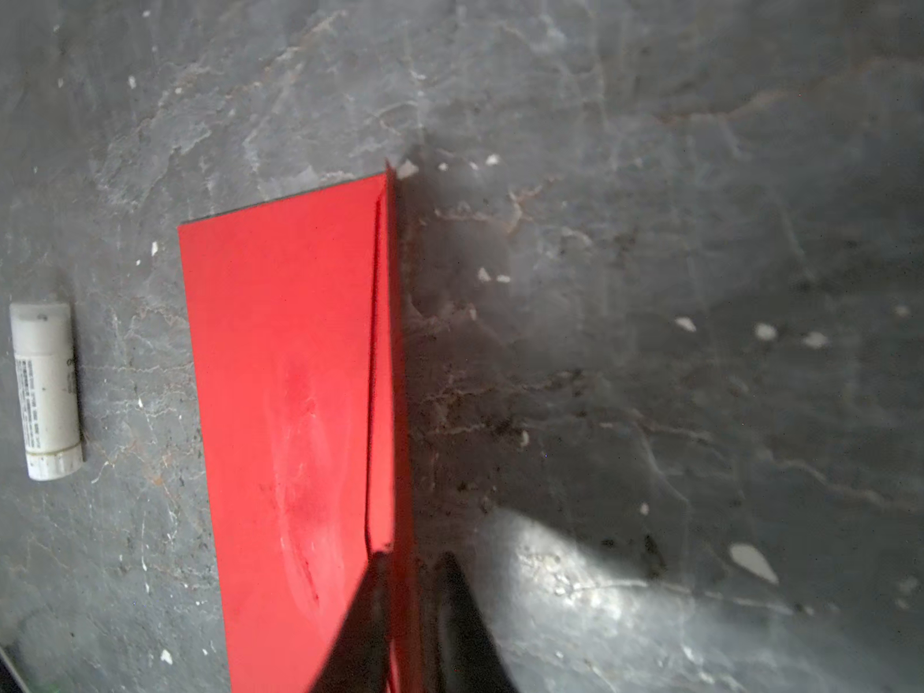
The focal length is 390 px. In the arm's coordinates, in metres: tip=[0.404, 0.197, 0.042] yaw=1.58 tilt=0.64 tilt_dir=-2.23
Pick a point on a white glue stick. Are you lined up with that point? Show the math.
White glue stick: at (46, 390)
Where the gripper would land if lowered vertically: (455, 515)
Gap right in the picture ≈ -0.247 m
Gap up in the picture ≈ 0.016 m
Picture right, in the arm's axes = (cos(yaw), sin(yaw)) = (cos(1.58), sin(1.58)) = (-0.009, 1.000)
Picture up, in the arm's axes = (-sin(yaw), cos(yaw)) = (-1.000, -0.009)
Move = gap right * picture right + gap up * picture up = -0.247 * (-0.009, 1.000) + 0.016 * (-1.000, -0.009) = (-0.014, -0.247) m
Goal = tip + move = (0.404, 0.197) + (-0.014, -0.247) = (0.390, -0.050) m
Length of the move = sqrt((-0.014)^2 + (-0.247)^2) = 0.247 m
Lined up (within 0.02 m)? 0.247 >= 0.02, so no
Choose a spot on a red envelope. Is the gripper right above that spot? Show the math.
Red envelope: at (290, 420)
Where the gripper would land if lowered vertically: (455, 515)
Gap right in the picture ≈ -0.065 m
Gap up in the picture ≈ 0.020 m
Picture right, in the arm's axes = (cos(yaw), sin(yaw)) = (cos(1.58), sin(1.58)) = (-0.009, 1.000)
Picture up, in the arm's axes = (-sin(yaw), cos(yaw)) = (-1.000, -0.009)
Move = gap right * picture right + gap up * picture up = -0.065 * (-0.009, 1.000) + 0.020 * (-1.000, -0.009) = (-0.019, -0.065) m
Goal = tip + move = (0.404, 0.197) + (-0.019, -0.065) = (0.385, 0.132) m
Length of the move = sqrt((-0.019)^2 + (-0.065)^2) = 0.068 m
Lined up (within 0.02 m)? 0.068 >= 0.02, so no
